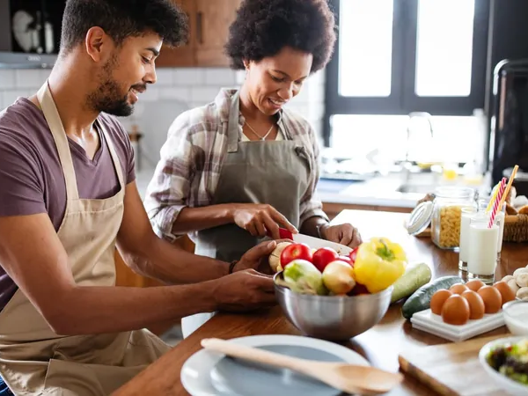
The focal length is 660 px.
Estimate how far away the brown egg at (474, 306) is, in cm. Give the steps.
Opposite edges: (468, 290), (479, 318)
True size: about 6.0 cm
Apparent size = sqrt((479 - 468)^2 + (318 - 290)^2) = 30 px
Depth = focal length * true size / apparent size = 660 * 6.0 / 30 = 132.0 cm
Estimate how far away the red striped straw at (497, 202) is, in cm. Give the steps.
Opposite edges: (505, 178), (488, 227)
True size: about 12.9 cm
Apparent size = sqrt((505 - 488)^2 + (227 - 178)^2) = 52 px
Depth = focal length * true size / apparent size = 660 * 12.9 / 52 = 163.7 cm
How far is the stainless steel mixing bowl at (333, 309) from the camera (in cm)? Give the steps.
Opposite edges: (274, 288), (390, 303)
True size: about 21.6 cm
Apparent size = sqrt((390 - 274)^2 + (303 - 288)^2) = 117 px
Depth = focal length * true size / apparent size = 660 * 21.6 / 117 = 121.8 cm
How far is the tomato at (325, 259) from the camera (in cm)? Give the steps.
Opposite edges: (315, 266), (333, 249)
True size: about 5.0 cm
Apparent size = sqrt((333 - 315)^2 + (266 - 249)^2) = 25 px
Depth = focal length * true size / apparent size = 660 * 5.0 / 25 = 132.0 cm
